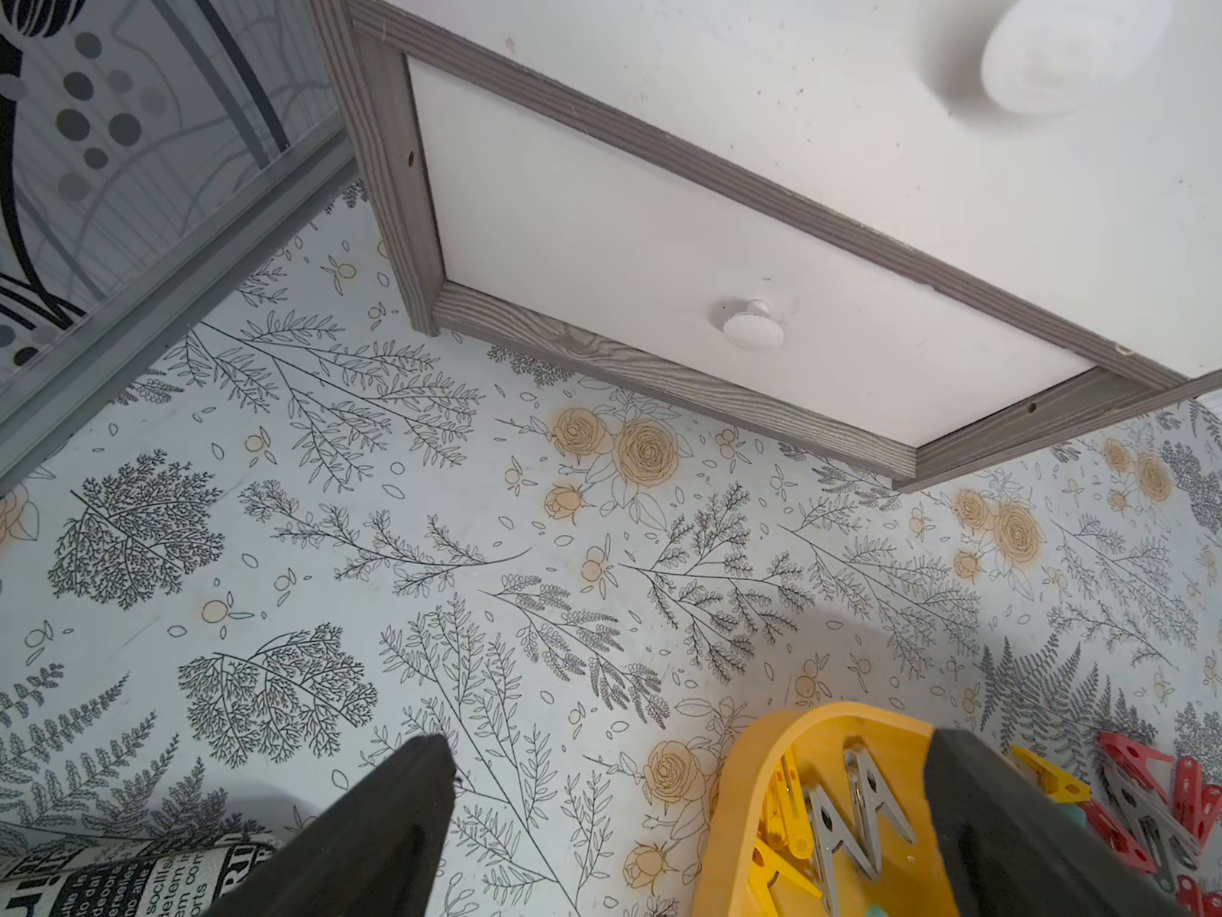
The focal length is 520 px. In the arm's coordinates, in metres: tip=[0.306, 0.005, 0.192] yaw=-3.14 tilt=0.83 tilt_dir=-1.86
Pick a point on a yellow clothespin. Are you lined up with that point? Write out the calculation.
Yellow clothespin: pixel (1071, 788)
Where the gripper would land if it went straight down: (572, 683)
Error right in the picture ≈ 0.313 m
Error up in the picture ≈ -0.064 m
Picture right, in the arm's axes = (cos(yaw), sin(yaw)) = (cos(-3.14), sin(-3.14)) = (-1.000, -0.002)
Picture up, in the arm's axes = (-sin(yaw), cos(yaw)) = (0.002, -1.000)
Move = error right · picture right + error up · picture up = 0.313 · (-1.000, -0.002) + (-0.064) · (0.002, -1.000) = (-0.313, 0.063) m
New position = tip + move = (0.306, 0.005) + (-0.313, 0.063) = (-0.007, 0.068) m
Length of the move = √((-0.313)² + 0.063²) = 0.319 m
Lined up (within 0.02 m)? 0.319 ≥ 0.02, so no
